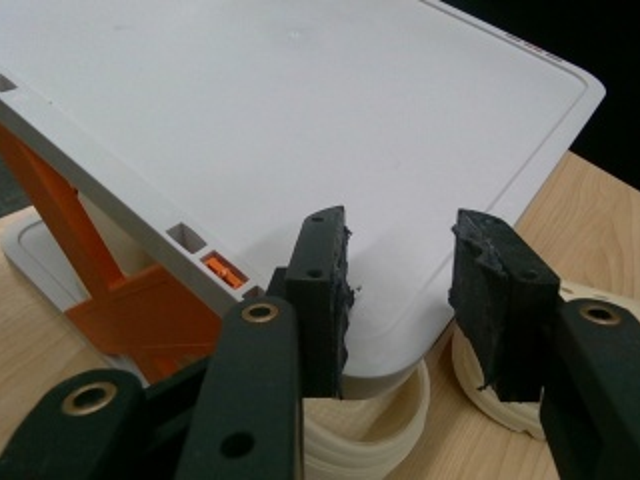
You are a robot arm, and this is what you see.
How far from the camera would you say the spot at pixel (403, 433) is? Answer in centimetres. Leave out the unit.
19.2
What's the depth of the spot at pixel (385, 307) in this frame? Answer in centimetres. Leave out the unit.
10.7
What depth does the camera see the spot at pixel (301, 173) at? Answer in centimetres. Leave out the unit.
13.8
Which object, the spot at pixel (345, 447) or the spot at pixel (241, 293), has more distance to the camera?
spot at pixel (345, 447)
